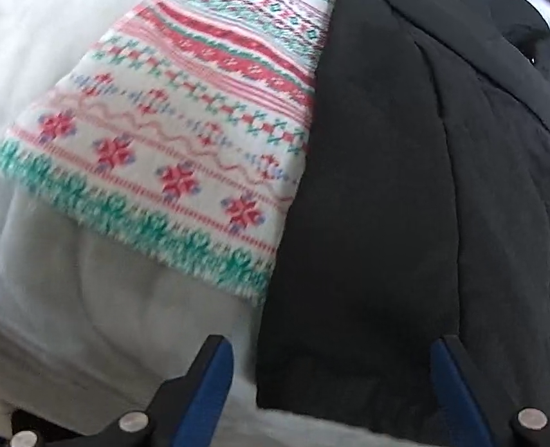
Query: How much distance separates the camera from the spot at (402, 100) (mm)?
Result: 213 mm
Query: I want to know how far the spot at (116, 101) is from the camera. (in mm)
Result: 158 mm
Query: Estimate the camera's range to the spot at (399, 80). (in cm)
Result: 22.6 cm
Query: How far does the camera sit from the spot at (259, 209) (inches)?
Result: 6.4 in
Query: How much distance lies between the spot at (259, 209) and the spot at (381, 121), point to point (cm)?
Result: 8.4 cm
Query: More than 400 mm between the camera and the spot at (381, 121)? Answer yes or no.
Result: no
